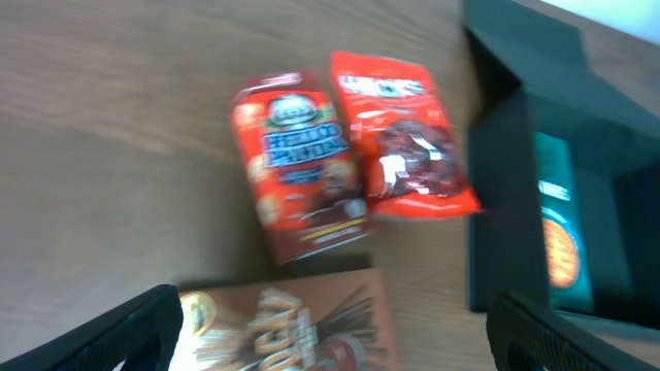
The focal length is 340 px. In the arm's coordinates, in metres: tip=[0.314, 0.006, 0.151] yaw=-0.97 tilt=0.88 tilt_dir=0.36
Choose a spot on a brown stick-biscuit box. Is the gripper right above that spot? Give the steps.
Brown stick-biscuit box: at (284, 325)
Where the gripper would land: (269, 313)
Error right in the image ~ 0.011 m
Error up in the image ~ -0.007 m
Image right, in the arm's axes = (cos(yaw), sin(yaw)) = (cos(-0.97), sin(-0.97)) = (0.565, -0.825)
Image up, in the arm's axes = (-sin(yaw), cos(yaw)) = (0.825, 0.565)
Move = error right * image right + error up * image up = 0.011 * (0.565, -0.825) + (-0.007) * (0.825, 0.565) = (0.000, -0.013) m
New position = tip + move = (0.314, 0.006) + (0.000, -0.013) = (0.314, -0.007) m
Distance to move = sqrt(0.000**2 + (-0.013)**2) = 0.013 m
Lined up (within 0.02 m)? 0.013 < 0.02, so yes
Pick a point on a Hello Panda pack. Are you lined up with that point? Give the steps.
Hello Panda pack: at (304, 179)
Where the gripper would land: (269, 313)
Error right in the image ~ 0.016 m
Error up in the image ~ 0.089 m
Image right, in the arm's axes = (cos(yaw), sin(yaw)) = (cos(-0.97), sin(-0.97)) = (0.565, -0.825)
Image up, in the arm's axes = (-sin(yaw), cos(yaw)) = (0.825, 0.565)
Move = error right * image right + error up * image up = 0.016 * (0.565, -0.825) + 0.089 * (0.825, 0.565) = (0.082, 0.037) m
New position = tip + move = (0.314, 0.006) + (0.082, 0.037) = (0.396, 0.043) m
Distance to move = sqrt(0.082**2 + 0.037**2) = 0.090 m
Lined up (within 0.02 m)? 0.090 >= 0.02, so no
